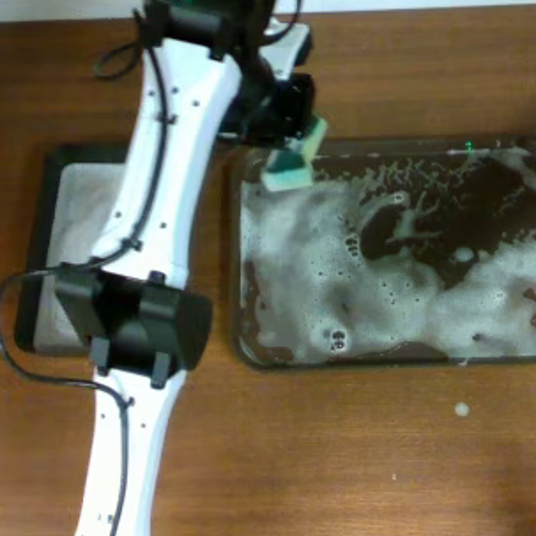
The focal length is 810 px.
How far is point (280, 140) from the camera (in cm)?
77.7
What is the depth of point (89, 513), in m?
0.667
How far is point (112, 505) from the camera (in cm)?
66.0
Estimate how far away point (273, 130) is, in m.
0.758
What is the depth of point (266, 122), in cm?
75.6
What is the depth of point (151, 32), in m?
0.597
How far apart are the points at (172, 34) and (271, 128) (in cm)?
18.0
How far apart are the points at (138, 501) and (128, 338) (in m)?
0.142
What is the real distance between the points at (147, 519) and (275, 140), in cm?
36.3
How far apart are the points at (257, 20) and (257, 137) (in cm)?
16.6
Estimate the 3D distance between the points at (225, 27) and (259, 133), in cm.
17.8
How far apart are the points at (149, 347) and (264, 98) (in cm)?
24.6
